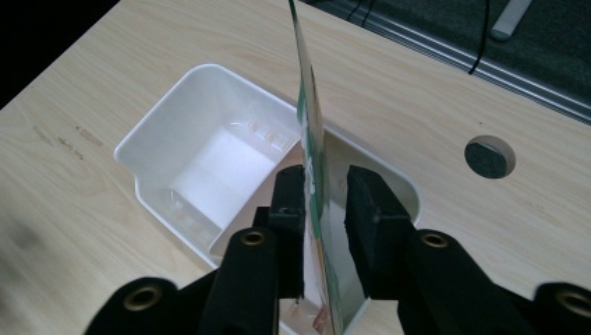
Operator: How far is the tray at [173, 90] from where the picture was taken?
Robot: about 27.1 cm
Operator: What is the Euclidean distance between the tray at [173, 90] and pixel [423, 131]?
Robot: about 25.7 cm
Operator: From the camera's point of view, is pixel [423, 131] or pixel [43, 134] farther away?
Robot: pixel [43, 134]
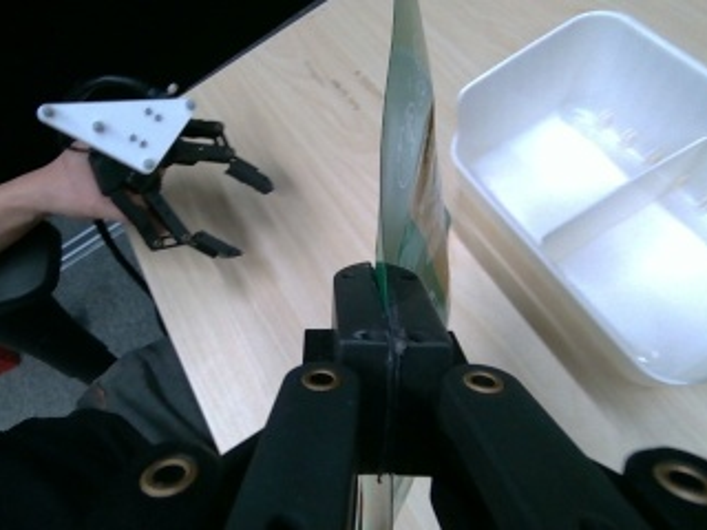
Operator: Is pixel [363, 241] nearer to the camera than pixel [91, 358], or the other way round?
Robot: pixel [363, 241]
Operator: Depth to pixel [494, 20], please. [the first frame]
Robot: about 112.6 cm
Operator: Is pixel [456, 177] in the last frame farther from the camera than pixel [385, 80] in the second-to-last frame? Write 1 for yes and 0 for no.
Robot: 1
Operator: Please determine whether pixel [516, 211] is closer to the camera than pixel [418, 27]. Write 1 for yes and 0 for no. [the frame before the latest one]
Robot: 1
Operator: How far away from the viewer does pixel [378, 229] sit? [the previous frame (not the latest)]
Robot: about 7.4 cm
